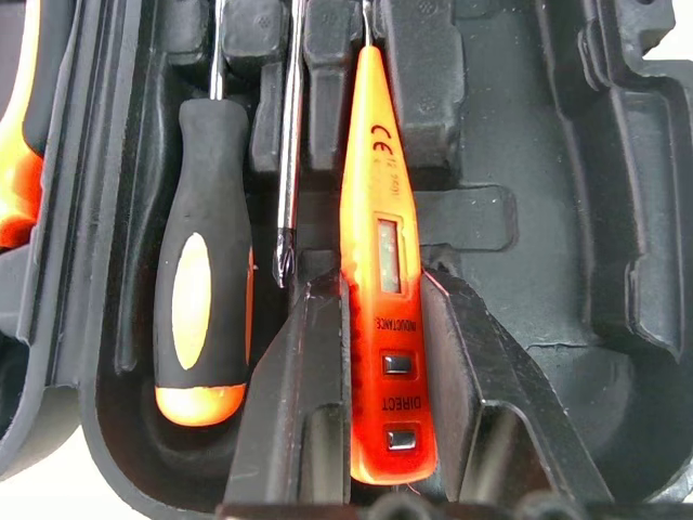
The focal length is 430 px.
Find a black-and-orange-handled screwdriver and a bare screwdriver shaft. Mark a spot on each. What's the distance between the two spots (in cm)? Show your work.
Black-and-orange-handled screwdriver: at (203, 315), depth ≈ 10.3 cm
Bare screwdriver shaft: at (286, 163), depth ≈ 11.4 cm
Offset in the image plane ≈ 4.3 cm
Depth offset = 11.4 − 10.3 = 1.1 cm
Distance = √(offset in the image plane² + depth offset²) = √(4.3² + 1.1²) = 4.4 cm
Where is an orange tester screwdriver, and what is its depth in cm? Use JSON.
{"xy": [388, 293], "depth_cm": 9.1}
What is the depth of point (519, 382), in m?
0.063
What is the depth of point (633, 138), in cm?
10.6
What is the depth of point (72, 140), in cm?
10.8
